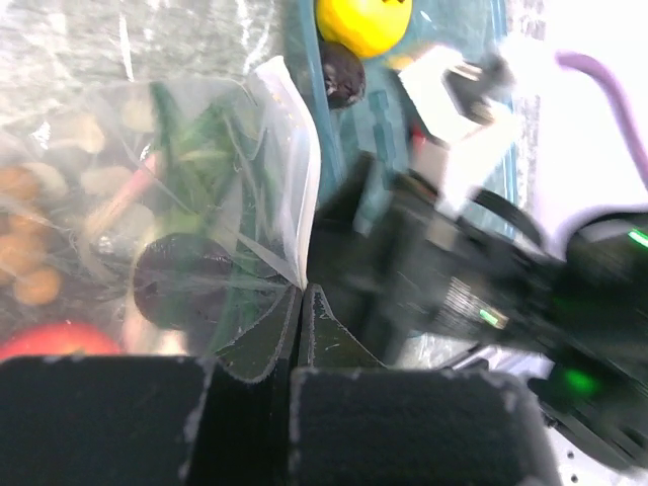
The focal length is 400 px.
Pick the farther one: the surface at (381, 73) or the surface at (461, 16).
the surface at (461, 16)

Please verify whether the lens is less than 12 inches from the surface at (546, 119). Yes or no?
no

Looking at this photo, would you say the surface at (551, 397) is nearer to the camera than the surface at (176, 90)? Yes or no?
yes

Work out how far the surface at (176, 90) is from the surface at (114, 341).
7.5 inches

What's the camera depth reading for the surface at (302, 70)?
14.0 inches

